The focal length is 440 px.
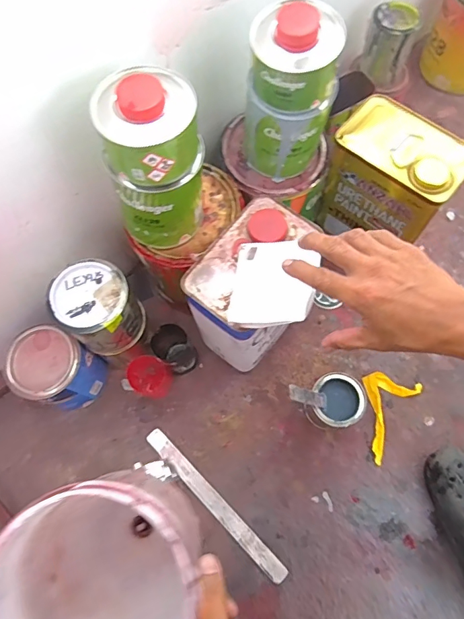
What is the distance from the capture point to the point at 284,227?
1.774ft

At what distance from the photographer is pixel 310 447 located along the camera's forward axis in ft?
2.273

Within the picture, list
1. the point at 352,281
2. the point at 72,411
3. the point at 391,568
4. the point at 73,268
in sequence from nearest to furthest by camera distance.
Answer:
1. the point at 352,281
2. the point at 73,268
3. the point at 391,568
4. the point at 72,411

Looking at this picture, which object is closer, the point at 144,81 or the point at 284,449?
the point at 144,81

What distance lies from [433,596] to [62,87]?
2.653 feet

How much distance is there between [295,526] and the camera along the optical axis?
2.152 feet

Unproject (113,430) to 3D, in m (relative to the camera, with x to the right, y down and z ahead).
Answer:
(-0.190, 0.195, 0.708)

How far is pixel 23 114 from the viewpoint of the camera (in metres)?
0.462

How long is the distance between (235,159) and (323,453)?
471mm

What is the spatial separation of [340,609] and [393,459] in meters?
0.223

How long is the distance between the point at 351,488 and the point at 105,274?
0.482m

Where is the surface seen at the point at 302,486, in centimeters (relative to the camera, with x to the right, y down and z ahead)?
(10.8, 27.1, 67.5)

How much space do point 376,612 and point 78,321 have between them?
0.575 m

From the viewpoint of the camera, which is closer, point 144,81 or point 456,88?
point 144,81

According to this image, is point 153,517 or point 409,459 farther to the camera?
point 409,459

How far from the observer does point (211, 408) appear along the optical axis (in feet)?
2.343

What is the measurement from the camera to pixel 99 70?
1.574ft

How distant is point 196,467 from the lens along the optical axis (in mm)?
690

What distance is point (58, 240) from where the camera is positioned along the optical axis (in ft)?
1.988

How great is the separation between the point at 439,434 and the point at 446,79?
2.343 feet

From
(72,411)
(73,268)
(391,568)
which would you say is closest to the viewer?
(73,268)

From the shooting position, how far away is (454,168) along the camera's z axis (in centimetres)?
56.6

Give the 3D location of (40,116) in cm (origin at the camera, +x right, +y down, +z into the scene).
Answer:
(-20.7, -20.8, 47.3)
